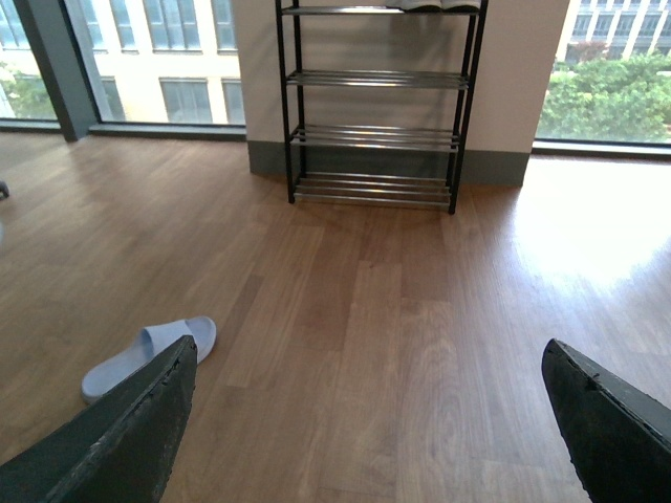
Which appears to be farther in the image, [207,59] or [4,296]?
[207,59]

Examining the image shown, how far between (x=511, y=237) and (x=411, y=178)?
455mm

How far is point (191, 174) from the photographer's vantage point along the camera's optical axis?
4.737ft

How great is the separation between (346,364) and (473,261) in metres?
0.457

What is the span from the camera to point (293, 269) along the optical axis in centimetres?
98.1

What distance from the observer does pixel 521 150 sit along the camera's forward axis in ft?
4.476

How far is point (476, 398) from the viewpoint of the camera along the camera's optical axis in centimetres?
67.8

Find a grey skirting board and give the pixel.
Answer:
(494, 168)

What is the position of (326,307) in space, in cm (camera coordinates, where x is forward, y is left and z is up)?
(86.9, 1.9, -10.6)

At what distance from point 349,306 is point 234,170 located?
33.02 inches

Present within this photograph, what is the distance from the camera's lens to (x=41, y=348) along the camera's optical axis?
30.43 inches

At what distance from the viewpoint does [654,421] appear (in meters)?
0.071

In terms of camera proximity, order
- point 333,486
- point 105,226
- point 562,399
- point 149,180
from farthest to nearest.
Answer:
1. point 149,180
2. point 105,226
3. point 333,486
4. point 562,399

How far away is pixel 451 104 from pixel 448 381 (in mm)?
936

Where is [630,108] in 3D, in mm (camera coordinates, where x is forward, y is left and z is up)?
(1599, -1140, 573)

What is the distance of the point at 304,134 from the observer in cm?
142.5

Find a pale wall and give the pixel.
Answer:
[514,74]

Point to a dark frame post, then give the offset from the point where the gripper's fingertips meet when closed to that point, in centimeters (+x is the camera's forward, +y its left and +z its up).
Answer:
(46,68), offset (153.5, 115.2, 76.6)

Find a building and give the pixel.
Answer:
[200,100]

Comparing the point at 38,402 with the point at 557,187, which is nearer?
the point at 38,402

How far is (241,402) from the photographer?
67.8cm
